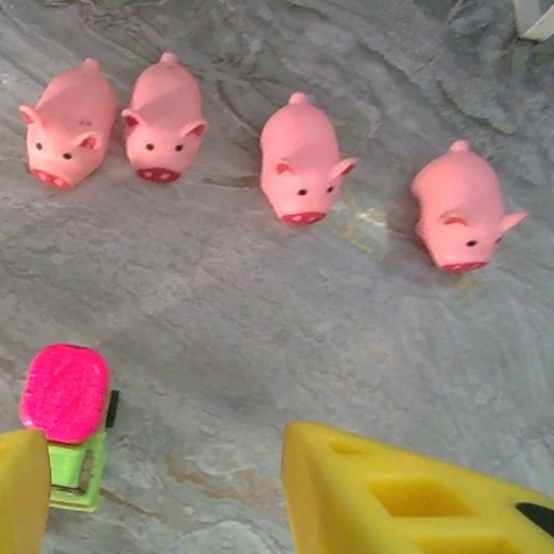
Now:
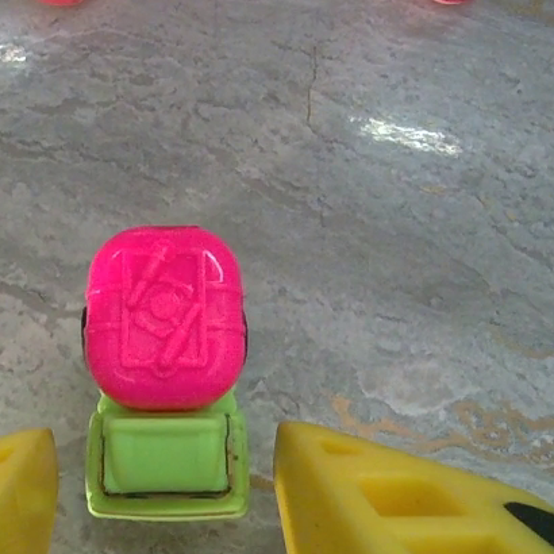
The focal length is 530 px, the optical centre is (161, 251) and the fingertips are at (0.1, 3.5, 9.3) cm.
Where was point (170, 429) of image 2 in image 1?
[56, 452]
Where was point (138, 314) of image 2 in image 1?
[49, 391]
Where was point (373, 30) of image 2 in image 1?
[244, 232]
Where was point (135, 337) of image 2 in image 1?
[46, 403]
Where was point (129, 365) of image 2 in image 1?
[40, 417]
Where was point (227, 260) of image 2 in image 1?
[103, 369]
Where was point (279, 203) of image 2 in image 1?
[161, 332]
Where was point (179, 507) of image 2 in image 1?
[55, 496]
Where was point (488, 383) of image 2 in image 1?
[261, 463]
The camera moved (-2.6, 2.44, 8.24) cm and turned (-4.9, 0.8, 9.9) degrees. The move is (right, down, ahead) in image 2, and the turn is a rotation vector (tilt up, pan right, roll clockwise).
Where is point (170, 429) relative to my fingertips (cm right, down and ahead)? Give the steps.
In image 1: (56, 452)
Lens distortion: small
Corrected for the turn = (56, 452) rotated by (4.9, -0.8, -9.9) degrees = (83, 417)
Parallax in x = 83 - 170 = -87 px
Pixels from centre = 83 - 161 = -78 px
Depth = (focal length × move right - pixels from centre × move ahead) / parallax = (530 × (-2.6) - (-78) × 8.24) / (-87) = (-1378 - (-642.72)) / (-87) = -735.28 / (-87) = 8.5 cm
Right of the camera = (x - centre x) × depth / focal length = (170 - 161) × 8.5 / 530 = 0.1 cm
Down from the camera = (y - centre y) × depth / focal length = (429 - 251) × 8.5 / 530 = 2.9 cm
Offset = (right, down, depth) - fingertips = (0.1, 2.9, 8.5) - (0.1, 3.5, 9.3) = (0.0, -0.6, -0.8) cm
Is that point where the fingertips would close? yes
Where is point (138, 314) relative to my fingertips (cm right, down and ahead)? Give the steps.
In image 1: (49, 391)
Lens distortion: small
Corrected for the turn = (49, 391) rotated by (4.9, -0.8, -9.9) degrees = (65, 361)
Parallax in x = 65 - 138 = -73 px
Pixels from centre = 65 - 161 = -96 px
Depth = (focal length × move right - pixels from centre × move ahead) / parallax = (530 × (-2.6) - (-96) × 8.24) / (-73) = (-1378 - (-791.04)) / (-73) = -586.96 / (-73) = 8.0 cm
Right of the camera = (x - centre x) × depth / focal length = (138 - 161) × 8.0 / 530 = -0.3 cm
Down from the camera = (y - centre y) × depth / focal length = (314 - 251) × 8.0 / 530 = 1.0 cm
Offset = (right, down, depth) - fingertips = (-0.3, 1.0, 8.0) - (0.1, 3.5, 9.3) = (-0.4, -2.5, -1.3) cm
Is that point where the fingertips would close? no
